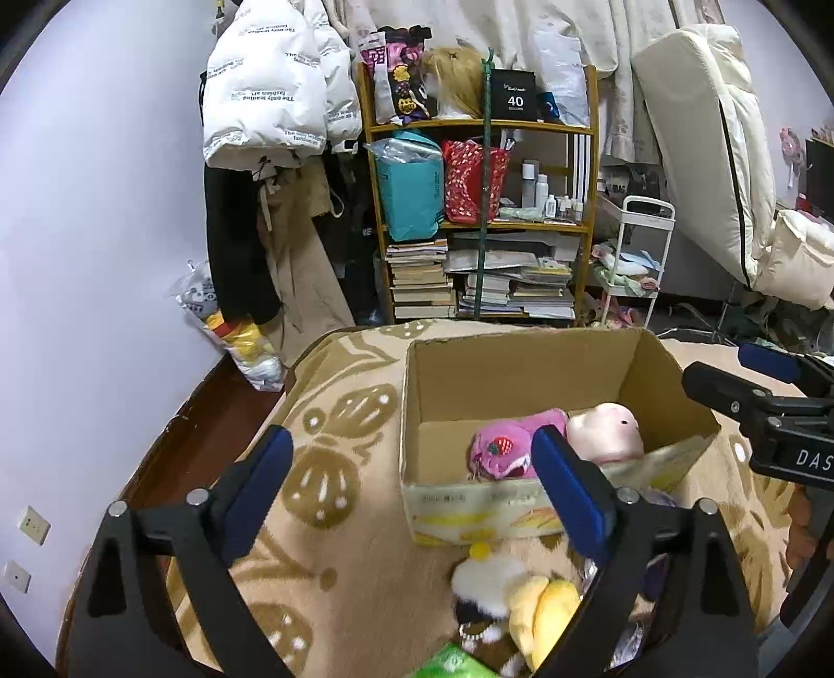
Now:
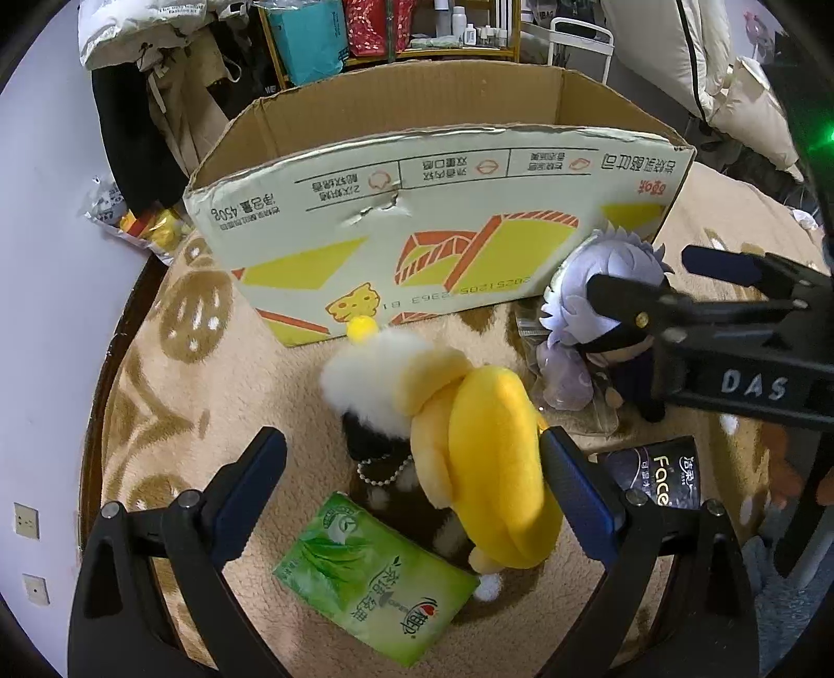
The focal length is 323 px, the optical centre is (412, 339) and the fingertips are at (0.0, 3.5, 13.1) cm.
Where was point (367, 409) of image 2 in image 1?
[484, 602]
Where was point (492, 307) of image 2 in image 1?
[560, 534]
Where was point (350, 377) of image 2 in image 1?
[478, 585]
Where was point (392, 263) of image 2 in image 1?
[513, 519]
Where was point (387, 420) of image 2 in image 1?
[497, 609]
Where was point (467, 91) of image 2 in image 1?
[570, 353]
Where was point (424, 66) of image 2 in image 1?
[544, 334]
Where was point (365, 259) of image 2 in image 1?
[498, 518]
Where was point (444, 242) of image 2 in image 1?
[547, 511]
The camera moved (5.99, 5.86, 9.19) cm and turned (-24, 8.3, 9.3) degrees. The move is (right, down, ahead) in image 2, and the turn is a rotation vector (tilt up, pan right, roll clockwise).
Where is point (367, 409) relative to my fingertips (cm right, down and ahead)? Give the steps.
In image 1: (484, 602)
Lens distortion: too large to triangulate
Depth by eye ≈ 12.2 cm
Right of the camera = (x − centre x) × depth / focal length = (367 − 412) × 12.2 / 323 = -1.7 cm
Down from the camera = (y − centre y) × depth / focal length = (409 − 339) × 12.2 / 323 = 2.6 cm
From the fingertips = (right, down, depth) − fingertips = (-1.7, 2.6, 12.2) − (0.0, 3.5, 13.1) = (-1.7, -0.9, -0.9) cm
Between the fingers? yes
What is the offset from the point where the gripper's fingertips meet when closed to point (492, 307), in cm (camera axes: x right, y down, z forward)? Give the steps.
In image 1: (560, 534)
Lens distortion: too large to triangulate
Depth by eye ≈ 18.8 cm
Right of the camera = (x − centre x) × depth / focal length = (492 − 412) × 18.8 / 323 = 4.7 cm
Down from the camera = (y − centre y) × depth / focal length = (307 − 339) × 18.8 / 323 = -1.9 cm
From the fingertips = (right, down, depth) − fingertips = (4.7, -1.9, 18.8) − (0.0, 3.5, 13.1) = (4.7, -5.4, 5.7) cm
Between the fingers? no
